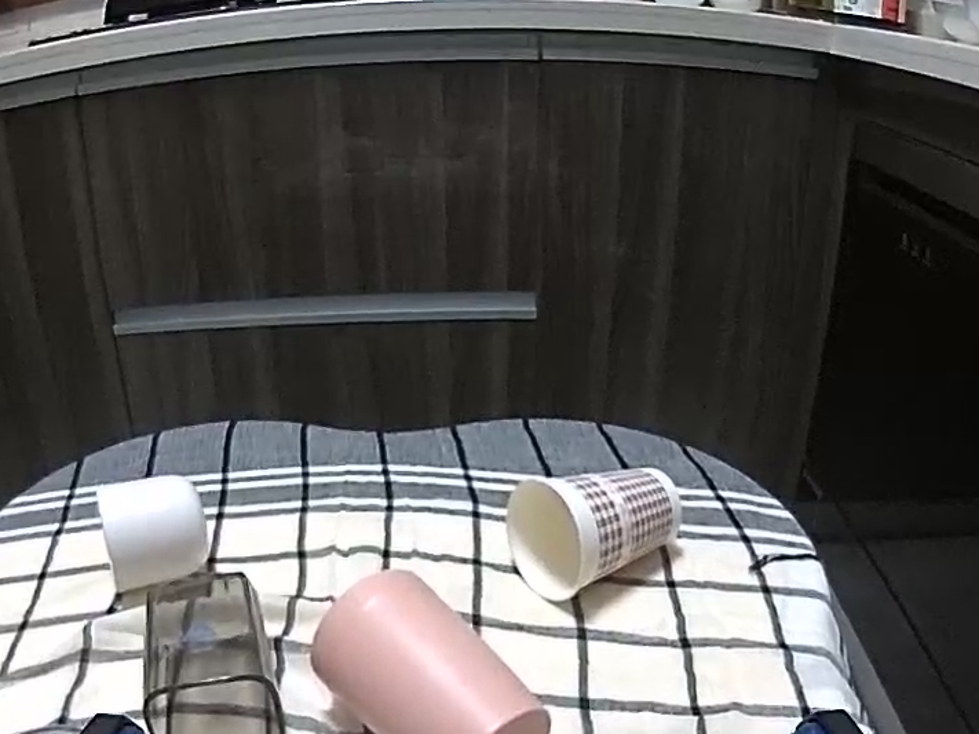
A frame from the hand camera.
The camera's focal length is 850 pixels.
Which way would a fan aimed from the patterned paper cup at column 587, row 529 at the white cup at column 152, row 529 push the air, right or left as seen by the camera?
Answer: left
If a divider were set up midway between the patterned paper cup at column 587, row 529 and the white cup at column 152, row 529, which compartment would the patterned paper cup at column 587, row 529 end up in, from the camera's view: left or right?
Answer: right
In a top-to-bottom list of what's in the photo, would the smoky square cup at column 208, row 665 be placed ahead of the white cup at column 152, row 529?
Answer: no
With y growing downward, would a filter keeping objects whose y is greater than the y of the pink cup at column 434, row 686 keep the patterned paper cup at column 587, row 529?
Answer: no
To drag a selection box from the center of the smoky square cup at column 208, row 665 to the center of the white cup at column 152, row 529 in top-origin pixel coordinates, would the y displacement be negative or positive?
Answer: negative
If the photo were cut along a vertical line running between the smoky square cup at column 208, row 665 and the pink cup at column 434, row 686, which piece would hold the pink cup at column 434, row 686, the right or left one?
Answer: right
